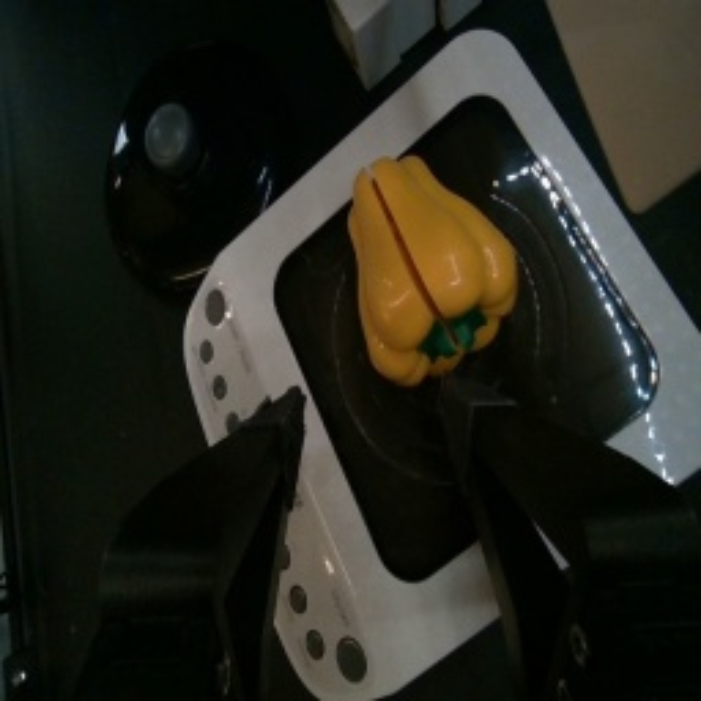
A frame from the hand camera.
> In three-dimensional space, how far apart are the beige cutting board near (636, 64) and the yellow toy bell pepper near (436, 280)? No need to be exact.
Approx. 15 centimetres
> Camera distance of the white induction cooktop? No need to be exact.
Approx. 17 centimetres
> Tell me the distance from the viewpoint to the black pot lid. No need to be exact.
Approx. 21 centimetres
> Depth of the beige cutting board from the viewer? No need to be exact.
Approx. 19 centimetres
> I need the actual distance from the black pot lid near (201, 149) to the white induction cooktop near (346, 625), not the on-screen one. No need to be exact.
Approx. 18 centimetres
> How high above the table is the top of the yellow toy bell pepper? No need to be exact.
Approx. 7 centimetres
